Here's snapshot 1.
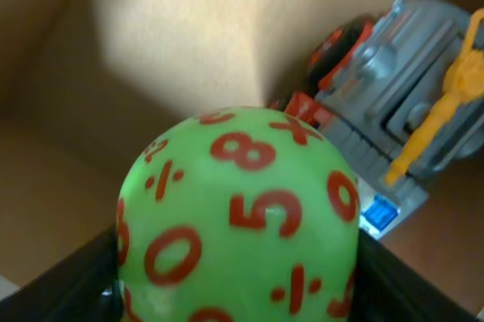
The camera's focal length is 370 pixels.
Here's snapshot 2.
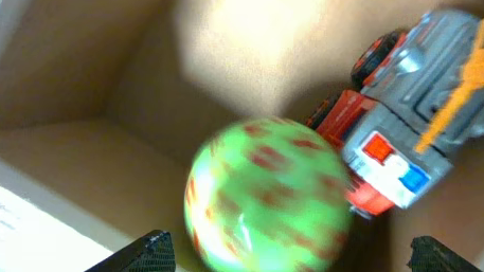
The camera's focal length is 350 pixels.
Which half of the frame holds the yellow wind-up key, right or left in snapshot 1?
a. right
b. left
a
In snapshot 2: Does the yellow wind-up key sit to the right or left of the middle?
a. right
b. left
a
